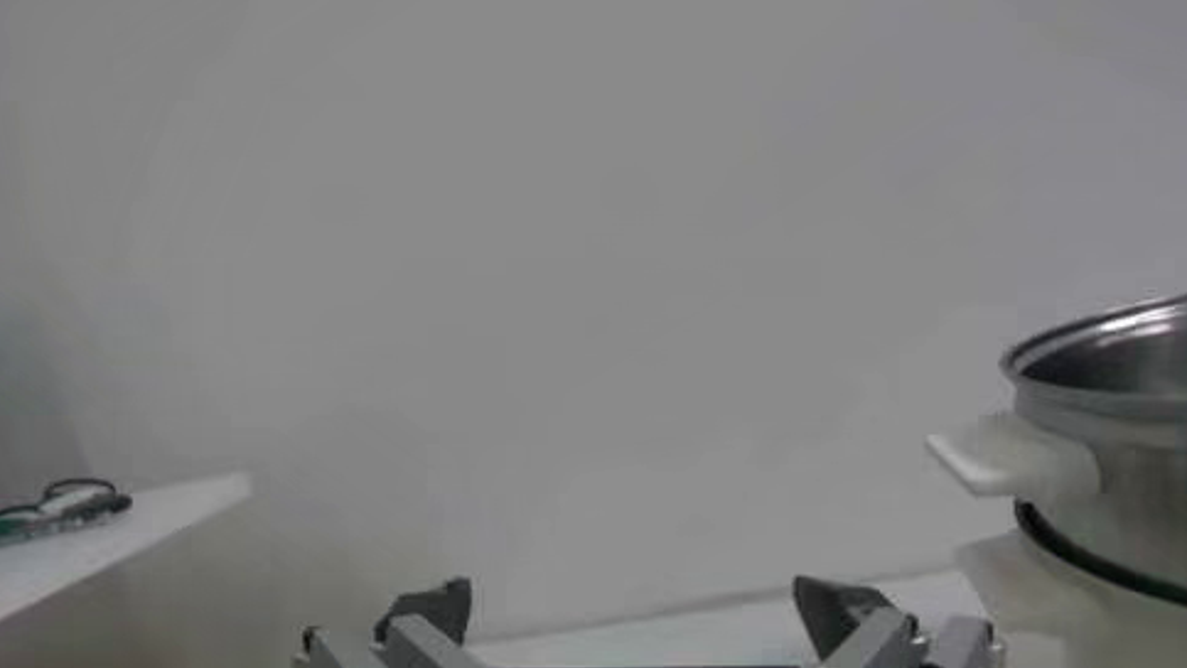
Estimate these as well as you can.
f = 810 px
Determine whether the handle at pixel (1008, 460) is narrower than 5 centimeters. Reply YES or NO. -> NO
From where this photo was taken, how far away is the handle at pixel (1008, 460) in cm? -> 32.1 centimeters
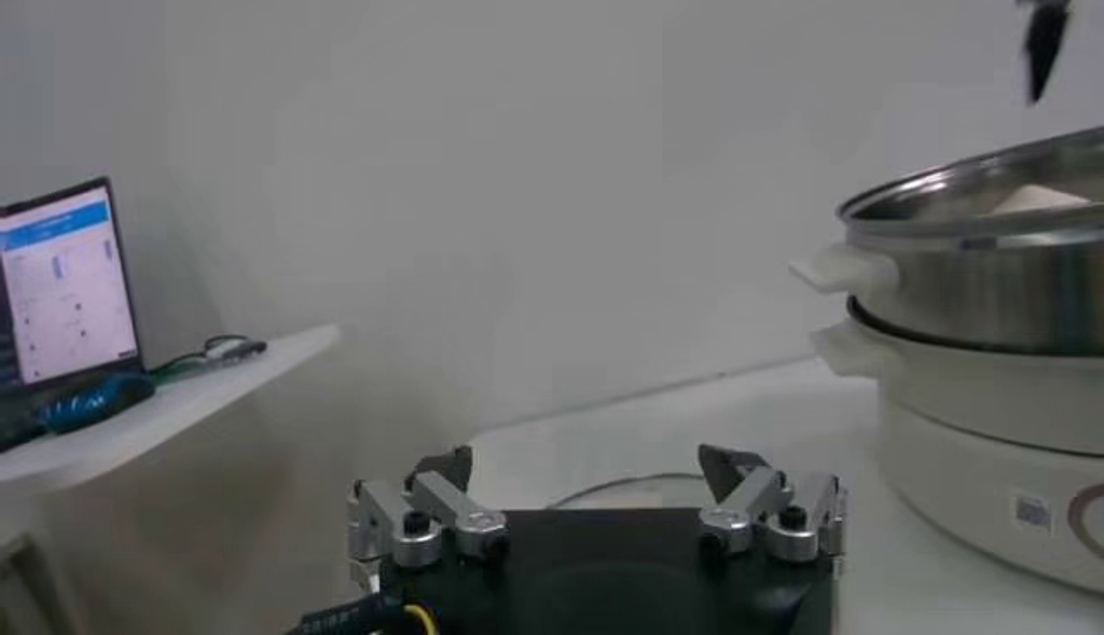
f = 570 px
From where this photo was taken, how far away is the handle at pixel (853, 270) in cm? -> 35.5 centimeters
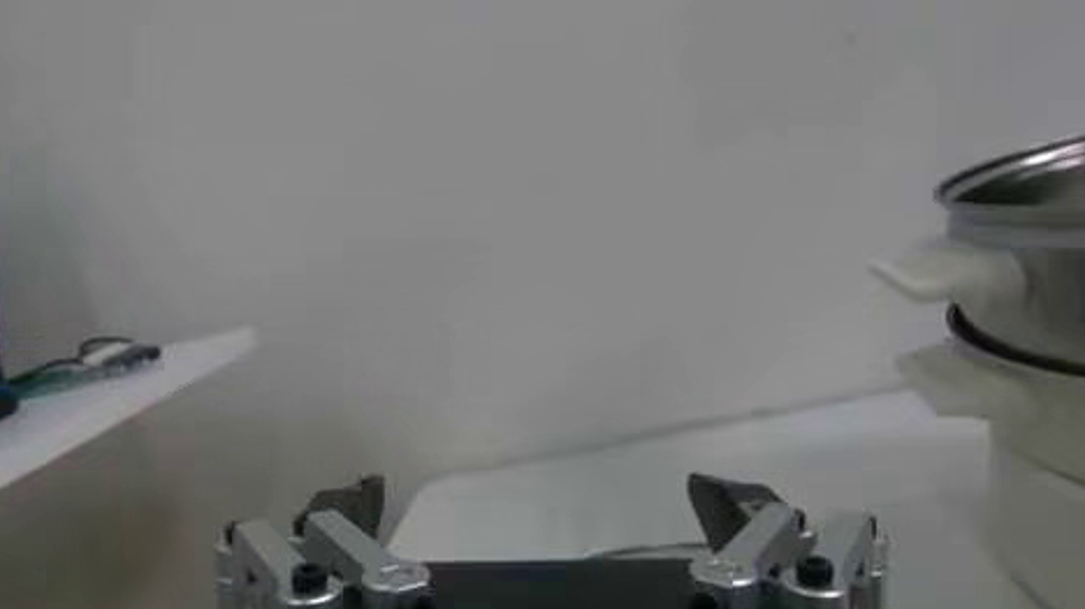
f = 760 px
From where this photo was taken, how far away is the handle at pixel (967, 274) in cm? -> 34.8 centimeters
